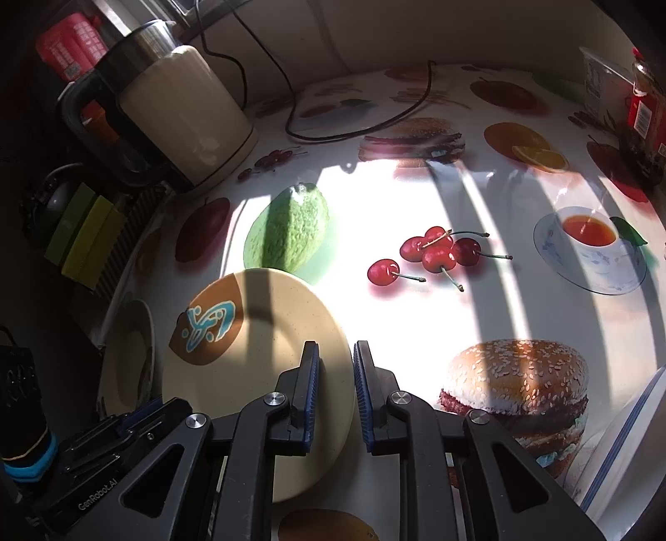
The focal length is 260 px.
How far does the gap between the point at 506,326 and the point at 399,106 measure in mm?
241

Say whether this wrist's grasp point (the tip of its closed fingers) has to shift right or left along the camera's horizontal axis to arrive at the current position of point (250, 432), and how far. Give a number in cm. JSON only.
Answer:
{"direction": "left", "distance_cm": 2.4}

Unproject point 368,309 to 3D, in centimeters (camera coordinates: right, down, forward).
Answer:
(2.0, 1.5, 14.4)

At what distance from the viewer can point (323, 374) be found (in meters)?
0.120

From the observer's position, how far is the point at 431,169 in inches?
6.68

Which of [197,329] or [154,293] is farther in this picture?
[154,293]

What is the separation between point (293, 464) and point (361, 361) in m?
0.067

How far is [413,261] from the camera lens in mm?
146

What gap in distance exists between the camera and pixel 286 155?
246mm

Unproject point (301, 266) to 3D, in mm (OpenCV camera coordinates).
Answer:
(-21, -11, 174)

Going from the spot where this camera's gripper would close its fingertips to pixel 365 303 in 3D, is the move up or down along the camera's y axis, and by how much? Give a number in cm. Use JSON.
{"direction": "up", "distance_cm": 2.5}

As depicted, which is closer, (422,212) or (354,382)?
(354,382)

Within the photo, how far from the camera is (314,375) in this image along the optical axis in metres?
0.095

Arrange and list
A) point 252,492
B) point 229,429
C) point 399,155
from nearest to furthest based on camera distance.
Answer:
point 252,492 < point 229,429 < point 399,155

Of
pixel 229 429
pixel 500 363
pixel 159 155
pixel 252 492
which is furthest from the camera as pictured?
pixel 159 155

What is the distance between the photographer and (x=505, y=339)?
0.108m

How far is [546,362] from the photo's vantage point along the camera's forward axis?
0.093m

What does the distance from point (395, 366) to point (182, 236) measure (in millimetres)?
264

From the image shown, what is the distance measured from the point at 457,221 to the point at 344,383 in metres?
0.117

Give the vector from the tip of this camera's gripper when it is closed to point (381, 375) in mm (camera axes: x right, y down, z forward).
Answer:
(18, -1, -36)

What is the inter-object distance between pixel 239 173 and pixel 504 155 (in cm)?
27.4

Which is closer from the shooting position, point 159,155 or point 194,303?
point 194,303

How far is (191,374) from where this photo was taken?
0.513ft

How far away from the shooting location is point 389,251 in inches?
6.09

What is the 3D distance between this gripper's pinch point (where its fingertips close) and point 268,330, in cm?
4.8

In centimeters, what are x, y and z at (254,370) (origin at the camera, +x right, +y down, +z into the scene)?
(-4.8, 5.4, 14.6)

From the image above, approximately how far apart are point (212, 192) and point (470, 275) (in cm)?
28.8
